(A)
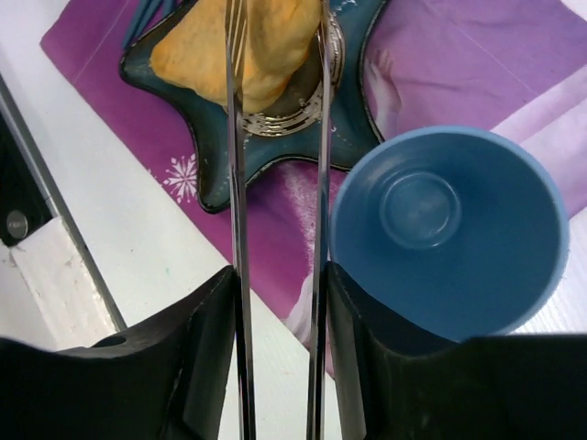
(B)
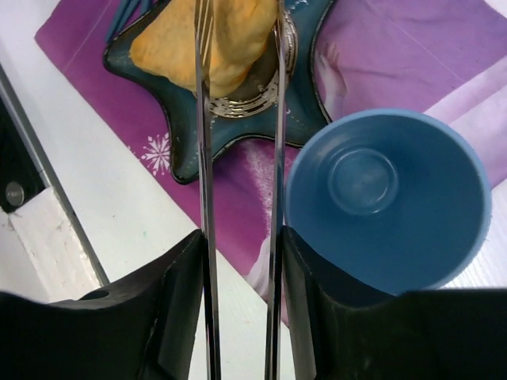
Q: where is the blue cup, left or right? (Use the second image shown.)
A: Right.
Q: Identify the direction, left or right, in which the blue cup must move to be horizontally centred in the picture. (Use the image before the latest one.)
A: Left.
